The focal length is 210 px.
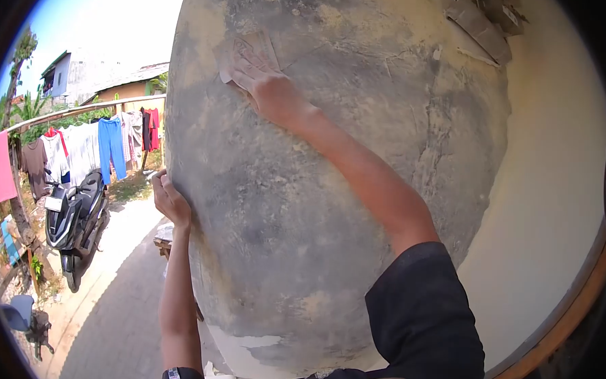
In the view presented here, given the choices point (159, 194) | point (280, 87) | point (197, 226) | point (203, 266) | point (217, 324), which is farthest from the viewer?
point (217, 324)

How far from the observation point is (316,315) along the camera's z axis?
55.8 centimetres

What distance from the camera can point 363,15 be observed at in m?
0.26

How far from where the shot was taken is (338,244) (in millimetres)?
437

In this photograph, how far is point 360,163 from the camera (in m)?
0.27

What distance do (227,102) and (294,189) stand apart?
7.90 inches

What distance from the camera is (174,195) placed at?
13.41 inches

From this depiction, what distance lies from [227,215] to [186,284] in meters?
0.17

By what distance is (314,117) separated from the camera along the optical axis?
28.3cm

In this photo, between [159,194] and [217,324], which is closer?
[159,194]

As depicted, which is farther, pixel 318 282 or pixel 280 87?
pixel 318 282

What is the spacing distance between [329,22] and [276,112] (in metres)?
0.19

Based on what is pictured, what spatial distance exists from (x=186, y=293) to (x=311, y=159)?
0.34 meters

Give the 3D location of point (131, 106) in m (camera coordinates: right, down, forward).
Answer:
(-2.506, -1.233, 2.099)

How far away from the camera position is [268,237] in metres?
0.43

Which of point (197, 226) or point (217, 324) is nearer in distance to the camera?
point (197, 226)

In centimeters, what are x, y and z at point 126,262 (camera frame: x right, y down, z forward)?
(-195.4, 80.5, 158.9)

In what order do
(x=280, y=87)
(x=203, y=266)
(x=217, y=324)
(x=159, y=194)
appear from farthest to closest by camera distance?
1. (x=217, y=324)
2. (x=203, y=266)
3. (x=159, y=194)
4. (x=280, y=87)

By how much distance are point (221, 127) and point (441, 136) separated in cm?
42.9

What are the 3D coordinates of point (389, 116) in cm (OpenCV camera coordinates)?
(15.7, -13.3, 34.0)

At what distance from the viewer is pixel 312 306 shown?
53.7 cm

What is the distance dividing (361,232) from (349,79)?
0.996ft

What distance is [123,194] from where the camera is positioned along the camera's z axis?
9.359ft
